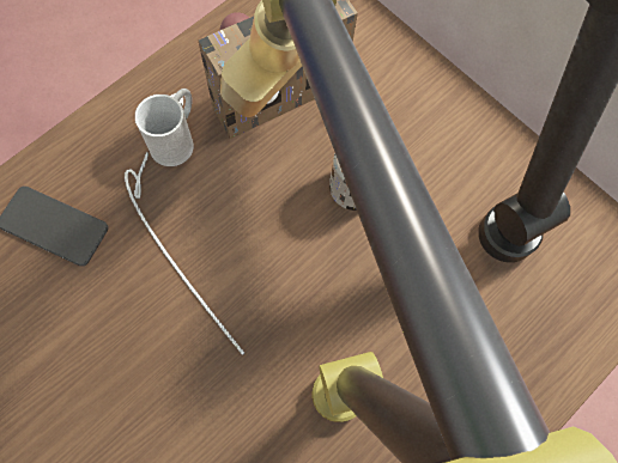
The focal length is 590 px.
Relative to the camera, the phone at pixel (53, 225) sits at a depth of 84.0 cm.
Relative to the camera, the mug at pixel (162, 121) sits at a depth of 88.3 cm.
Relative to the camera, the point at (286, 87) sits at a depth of 86.1 cm.
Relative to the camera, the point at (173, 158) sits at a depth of 86.6 cm.
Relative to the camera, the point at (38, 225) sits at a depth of 84.0 cm.
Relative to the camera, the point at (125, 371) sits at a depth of 78.3 cm.
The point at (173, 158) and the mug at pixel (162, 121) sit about 6.4 cm from each other.
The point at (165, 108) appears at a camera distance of 85.2 cm.
